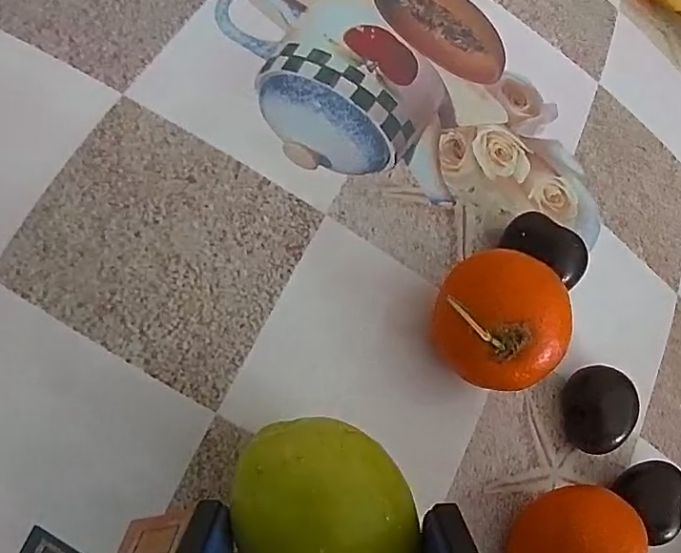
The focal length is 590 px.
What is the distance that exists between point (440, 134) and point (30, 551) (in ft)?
0.545

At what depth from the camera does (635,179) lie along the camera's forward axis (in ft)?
0.706

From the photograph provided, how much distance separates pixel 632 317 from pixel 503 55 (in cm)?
10.8

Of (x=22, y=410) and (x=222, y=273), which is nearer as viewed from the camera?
(x=22, y=410)

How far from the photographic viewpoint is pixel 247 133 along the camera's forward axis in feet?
0.527

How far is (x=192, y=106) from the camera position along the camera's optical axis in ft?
0.515

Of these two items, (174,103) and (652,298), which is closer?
(174,103)

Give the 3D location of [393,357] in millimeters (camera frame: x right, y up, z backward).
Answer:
(14, -22, -158)

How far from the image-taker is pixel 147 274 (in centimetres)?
14.0

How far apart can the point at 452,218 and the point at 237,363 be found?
0.263 feet

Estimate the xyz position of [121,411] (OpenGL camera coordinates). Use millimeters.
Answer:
(-52, -31, -129)

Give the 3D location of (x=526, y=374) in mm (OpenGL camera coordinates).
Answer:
(47, -24, -141)

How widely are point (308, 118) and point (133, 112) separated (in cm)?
5.1

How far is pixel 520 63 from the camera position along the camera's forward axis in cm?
20.7

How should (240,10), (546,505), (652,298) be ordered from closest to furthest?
(546,505) < (240,10) < (652,298)

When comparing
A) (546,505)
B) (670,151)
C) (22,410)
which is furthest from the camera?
(670,151)

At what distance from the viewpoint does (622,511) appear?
0.445ft

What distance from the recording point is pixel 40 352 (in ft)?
0.411

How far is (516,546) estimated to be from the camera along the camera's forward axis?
0.471 ft

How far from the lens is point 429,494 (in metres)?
0.151

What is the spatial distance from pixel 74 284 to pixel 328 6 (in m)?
0.122

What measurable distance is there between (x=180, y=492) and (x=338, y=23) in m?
0.151

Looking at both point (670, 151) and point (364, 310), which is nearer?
point (364, 310)
